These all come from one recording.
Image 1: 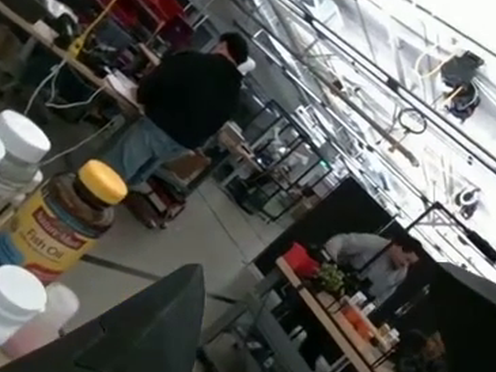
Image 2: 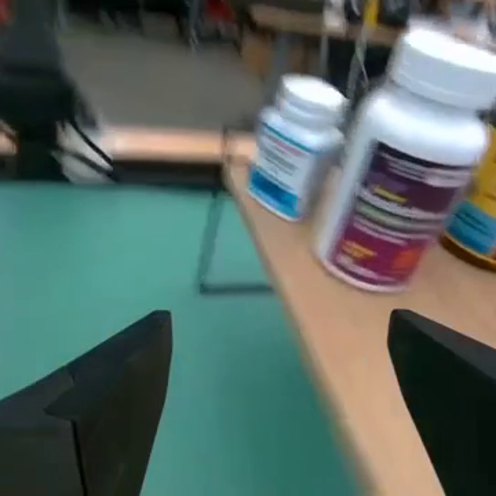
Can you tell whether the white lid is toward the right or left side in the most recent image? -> Right.
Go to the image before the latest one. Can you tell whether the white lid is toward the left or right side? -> Left.
